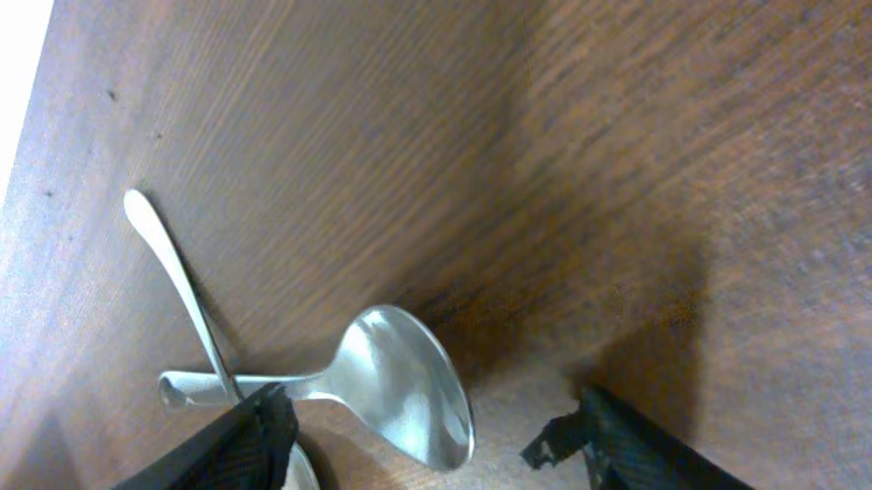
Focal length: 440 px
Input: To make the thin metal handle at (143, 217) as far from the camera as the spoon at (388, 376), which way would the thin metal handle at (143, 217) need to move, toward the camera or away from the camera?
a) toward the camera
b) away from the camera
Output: a
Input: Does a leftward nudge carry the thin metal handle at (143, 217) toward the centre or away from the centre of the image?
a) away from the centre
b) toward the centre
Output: a
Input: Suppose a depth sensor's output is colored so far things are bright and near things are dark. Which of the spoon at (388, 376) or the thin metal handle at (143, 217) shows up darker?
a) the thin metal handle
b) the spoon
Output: b
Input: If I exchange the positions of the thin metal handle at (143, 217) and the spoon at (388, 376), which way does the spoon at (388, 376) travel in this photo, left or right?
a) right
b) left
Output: b
